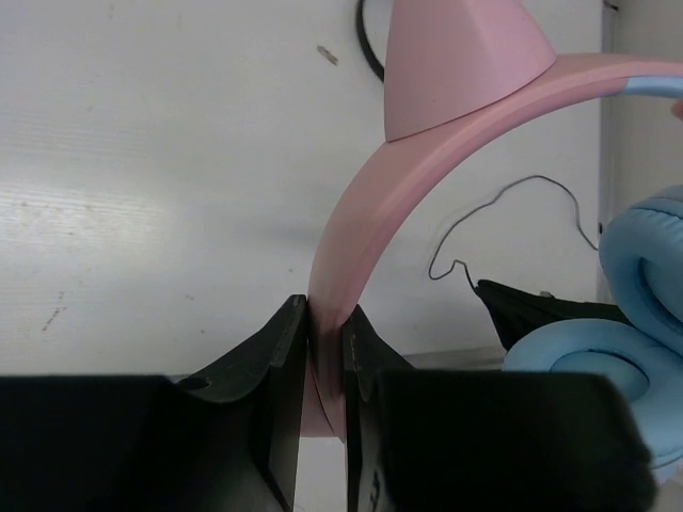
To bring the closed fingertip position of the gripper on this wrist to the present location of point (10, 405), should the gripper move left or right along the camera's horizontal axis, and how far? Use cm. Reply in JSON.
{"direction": "left", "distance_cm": 2.1}

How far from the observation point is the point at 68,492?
0.098ft

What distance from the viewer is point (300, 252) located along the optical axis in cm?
50.6

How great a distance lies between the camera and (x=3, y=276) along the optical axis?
0.38 metres

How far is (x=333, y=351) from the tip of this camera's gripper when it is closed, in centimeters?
3.0

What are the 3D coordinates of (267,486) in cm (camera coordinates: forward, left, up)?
(7.5, 1.3, -4.1)

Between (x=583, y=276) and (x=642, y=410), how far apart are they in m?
0.65

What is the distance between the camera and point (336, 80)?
0.53 meters

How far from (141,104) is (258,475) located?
451 mm

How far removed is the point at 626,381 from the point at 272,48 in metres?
0.47

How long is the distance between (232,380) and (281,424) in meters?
0.01

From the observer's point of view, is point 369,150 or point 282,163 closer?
point 282,163

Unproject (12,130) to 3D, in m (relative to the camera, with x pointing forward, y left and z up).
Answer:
(0.379, 0.301, 0.118)

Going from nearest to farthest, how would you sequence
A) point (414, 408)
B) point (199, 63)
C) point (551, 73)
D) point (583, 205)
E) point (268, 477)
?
point (414, 408) < point (268, 477) < point (551, 73) < point (199, 63) < point (583, 205)

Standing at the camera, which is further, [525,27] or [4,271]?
[4,271]

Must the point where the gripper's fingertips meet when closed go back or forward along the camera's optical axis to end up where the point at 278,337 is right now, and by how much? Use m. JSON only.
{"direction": "back", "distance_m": 0.045}

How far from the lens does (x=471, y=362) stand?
2.060ft

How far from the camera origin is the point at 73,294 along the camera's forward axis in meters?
0.40

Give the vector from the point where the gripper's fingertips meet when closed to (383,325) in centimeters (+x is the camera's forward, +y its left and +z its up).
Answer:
(40.9, -6.2, -7.1)

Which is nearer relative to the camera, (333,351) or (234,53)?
(333,351)

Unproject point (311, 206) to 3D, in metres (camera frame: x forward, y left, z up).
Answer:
(0.511, 0.037, 0.065)

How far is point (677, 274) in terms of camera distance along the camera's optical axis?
16.4 cm

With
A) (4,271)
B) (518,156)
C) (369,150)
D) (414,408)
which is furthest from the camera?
(518,156)

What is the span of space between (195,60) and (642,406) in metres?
0.48

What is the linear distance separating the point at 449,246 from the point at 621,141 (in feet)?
1.64

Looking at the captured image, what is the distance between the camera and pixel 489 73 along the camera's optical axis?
0.342ft

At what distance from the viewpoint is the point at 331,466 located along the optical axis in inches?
20.48
